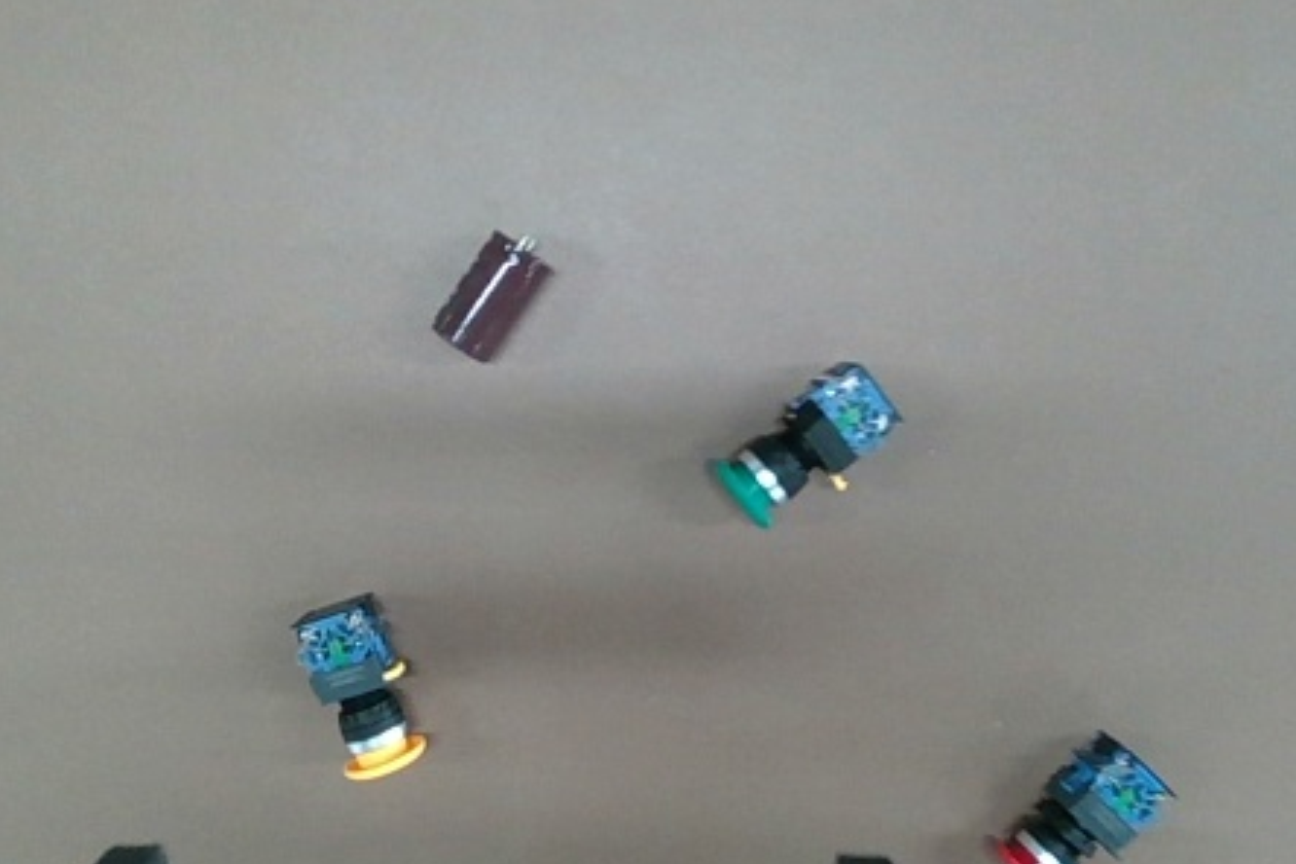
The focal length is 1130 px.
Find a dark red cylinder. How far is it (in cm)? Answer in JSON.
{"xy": [491, 302], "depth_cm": 48.2}
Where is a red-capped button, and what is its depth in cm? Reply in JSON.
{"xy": [1084, 815], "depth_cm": 51.5}
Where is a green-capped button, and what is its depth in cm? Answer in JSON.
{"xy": [798, 448], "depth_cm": 49.5}
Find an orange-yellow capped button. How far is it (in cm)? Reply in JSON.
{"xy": [363, 704], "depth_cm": 51.3}
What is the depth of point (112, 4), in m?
0.49
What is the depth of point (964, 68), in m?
0.49
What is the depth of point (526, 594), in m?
0.53
